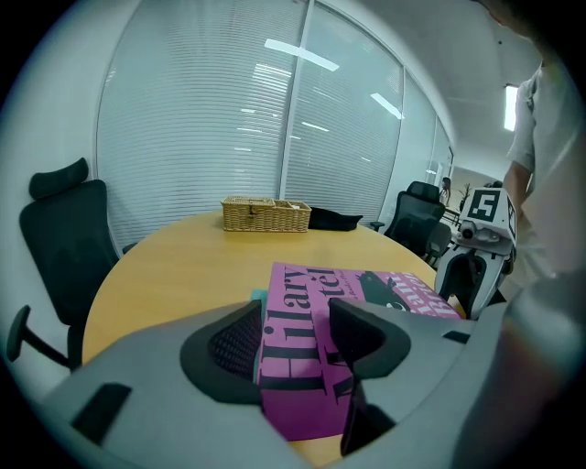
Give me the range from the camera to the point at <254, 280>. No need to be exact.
26 centimeters
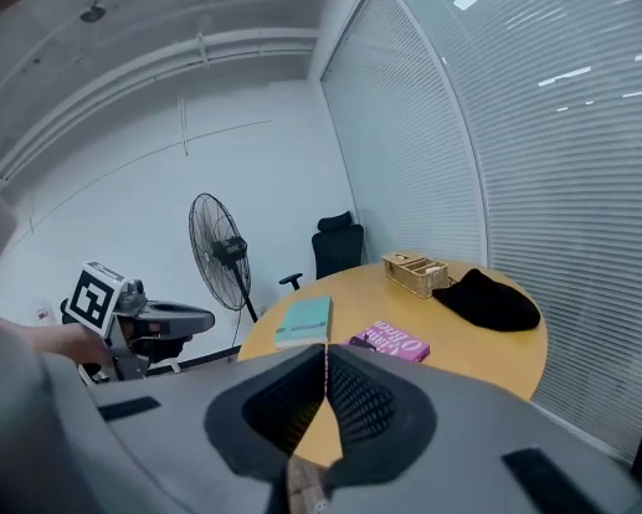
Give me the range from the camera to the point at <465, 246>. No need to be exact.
71 centimeters
